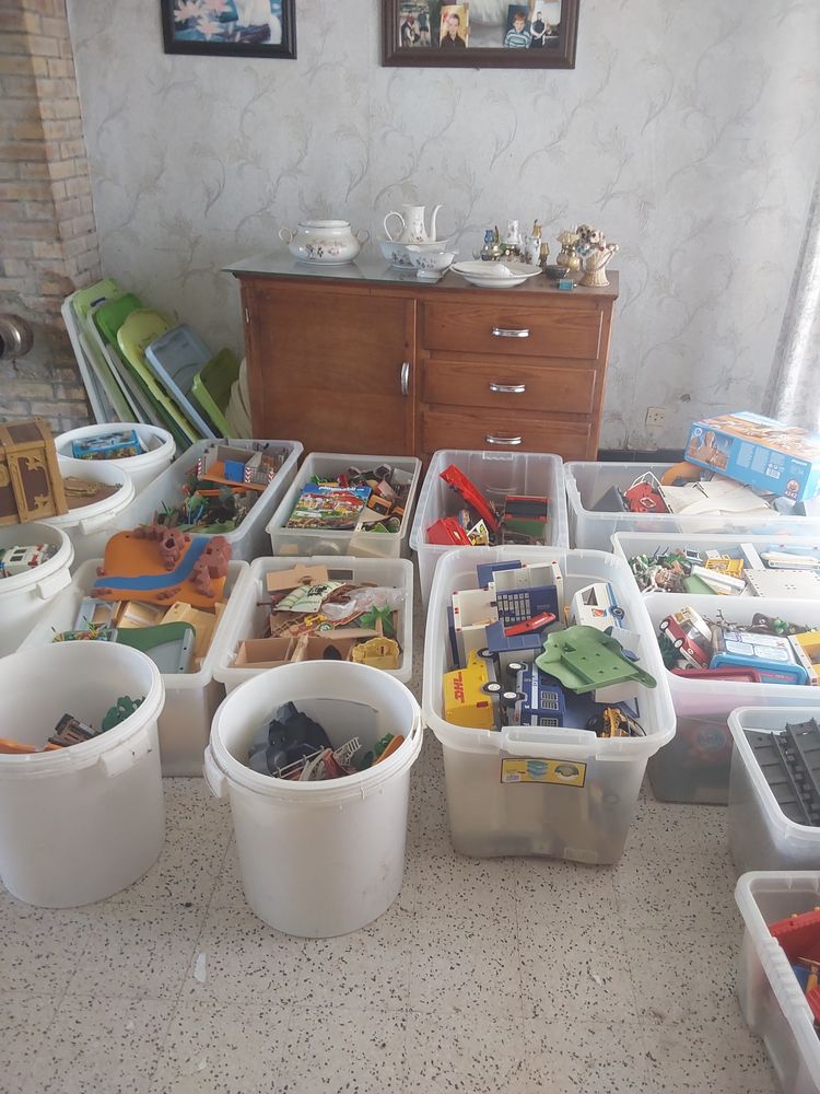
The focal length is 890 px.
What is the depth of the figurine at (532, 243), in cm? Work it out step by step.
Opposite edges: (534, 220), (539, 266)
Actual size: about 16.9 cm
Apparent size = sqrt((539 - 534)^2 + (266 - 220)^2) = 46 px
Distance from the camera = focal length * actual size / apparent size = 890 * 16.9 / 46 = 327.0 cm
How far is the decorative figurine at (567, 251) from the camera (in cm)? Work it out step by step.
Opposite edges: (568, 230), (568, 272)
Actual size: about 15.1 cm
Apparent size = 272 - 230 = 42 px
Distance from the camera = focal length * actual size / apparent size = 890 * 15.1 / 42 = 320.0 cm
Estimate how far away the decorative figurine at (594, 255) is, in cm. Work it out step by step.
Opposite edges: (593, 227), (593, 287)
Actual size: about 20.0 cm
Apparent size = 287 - 227 = 60 px
Distance from the camera = focal length * actual size / apparent size = 890 * 20.0 / 60 = 296.7 cm
